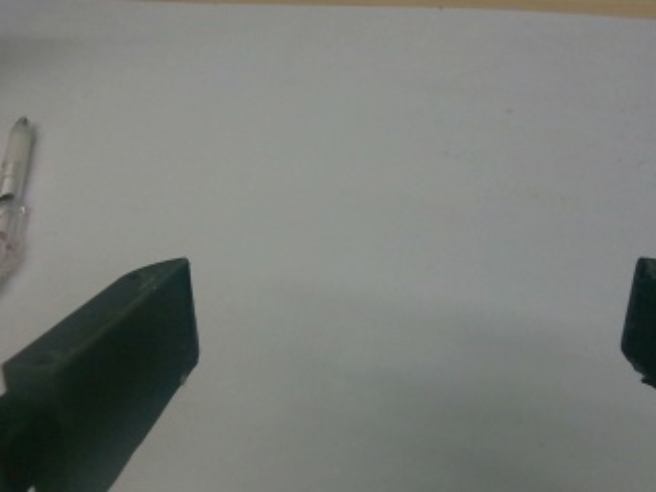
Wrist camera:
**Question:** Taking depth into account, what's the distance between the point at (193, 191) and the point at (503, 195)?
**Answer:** 16.2 cm.

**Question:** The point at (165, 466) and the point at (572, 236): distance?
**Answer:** 18.7 cm.

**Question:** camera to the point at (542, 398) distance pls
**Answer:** 15.0 cm.

